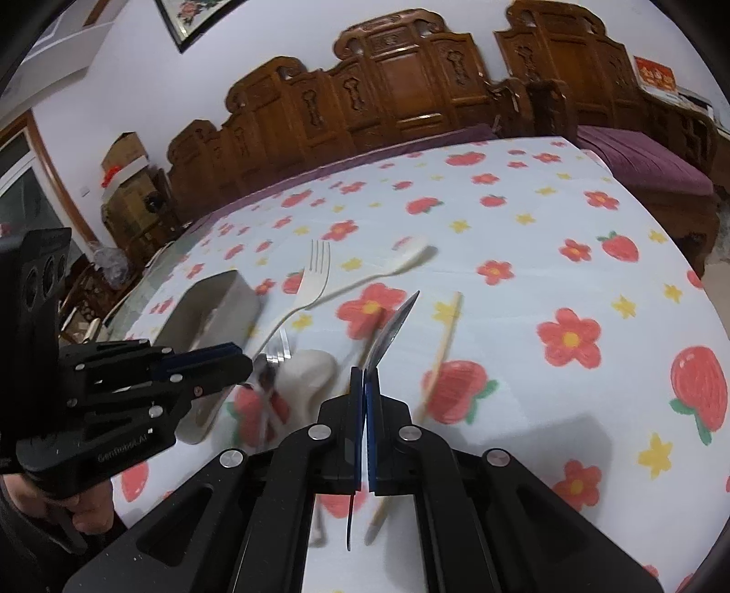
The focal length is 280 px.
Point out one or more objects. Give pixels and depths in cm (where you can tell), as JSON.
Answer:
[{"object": "cream fork", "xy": [313, 283]}, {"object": "tray", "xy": [215, 297], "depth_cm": 36.9}]

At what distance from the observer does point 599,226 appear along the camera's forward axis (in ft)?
0.74

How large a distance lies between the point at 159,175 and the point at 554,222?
248.0 centimetres

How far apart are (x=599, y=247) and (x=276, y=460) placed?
0.32 meters

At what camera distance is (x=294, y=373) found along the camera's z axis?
0.24m

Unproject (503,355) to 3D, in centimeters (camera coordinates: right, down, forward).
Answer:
(10.2, 3.5, 18.5)

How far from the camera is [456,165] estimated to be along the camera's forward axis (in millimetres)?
445

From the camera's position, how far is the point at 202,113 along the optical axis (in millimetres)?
1222

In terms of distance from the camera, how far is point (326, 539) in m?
0.13

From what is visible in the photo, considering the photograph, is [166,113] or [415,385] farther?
[166,113]

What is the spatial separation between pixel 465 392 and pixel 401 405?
101mm

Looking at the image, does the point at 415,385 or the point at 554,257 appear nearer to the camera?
the point at 415,385

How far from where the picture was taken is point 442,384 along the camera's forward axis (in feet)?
0.62

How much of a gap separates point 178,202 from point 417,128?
5.741ft

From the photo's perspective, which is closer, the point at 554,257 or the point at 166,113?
the point at 554,257

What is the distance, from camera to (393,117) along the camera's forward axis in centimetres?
102.2

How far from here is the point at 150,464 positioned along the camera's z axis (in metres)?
0.22

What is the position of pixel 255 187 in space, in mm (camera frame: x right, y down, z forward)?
(-621, -692, 1433)
